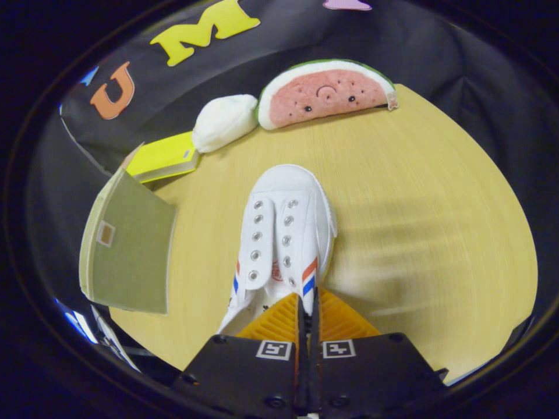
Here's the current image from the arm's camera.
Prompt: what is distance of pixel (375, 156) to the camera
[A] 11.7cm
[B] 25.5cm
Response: B

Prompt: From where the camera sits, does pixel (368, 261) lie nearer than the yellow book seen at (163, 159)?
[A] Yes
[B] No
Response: A

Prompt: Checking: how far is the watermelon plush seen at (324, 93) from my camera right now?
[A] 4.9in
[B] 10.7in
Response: B

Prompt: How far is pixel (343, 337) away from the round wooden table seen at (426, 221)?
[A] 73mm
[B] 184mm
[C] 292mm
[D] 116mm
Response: B

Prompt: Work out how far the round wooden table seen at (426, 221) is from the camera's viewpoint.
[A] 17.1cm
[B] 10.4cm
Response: A

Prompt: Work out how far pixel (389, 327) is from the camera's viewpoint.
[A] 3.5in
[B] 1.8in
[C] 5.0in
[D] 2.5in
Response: C

